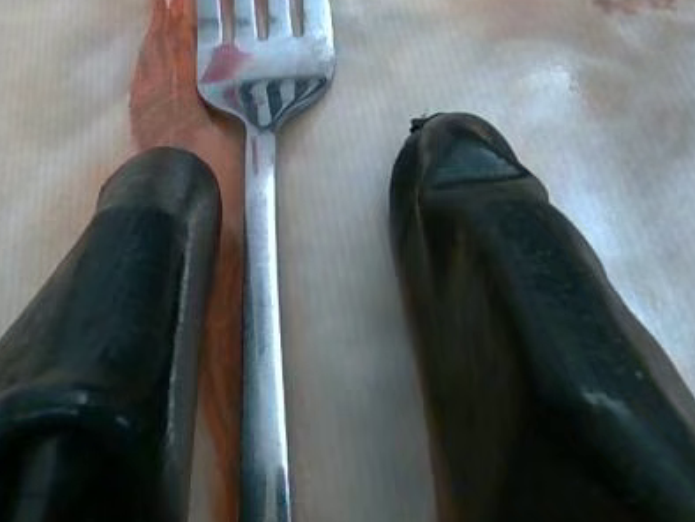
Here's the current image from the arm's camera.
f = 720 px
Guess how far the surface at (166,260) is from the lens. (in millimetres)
Estimated at 76 millimetres.

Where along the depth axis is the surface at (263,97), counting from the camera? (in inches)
Looks like 4.4 inches.

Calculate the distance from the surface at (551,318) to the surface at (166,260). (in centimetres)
About 4.0 centimetres, straight-line.

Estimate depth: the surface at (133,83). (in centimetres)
Roughly 11.8 centimetres from the viewpoint.

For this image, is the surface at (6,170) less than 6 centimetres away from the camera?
no

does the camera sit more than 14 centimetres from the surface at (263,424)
no

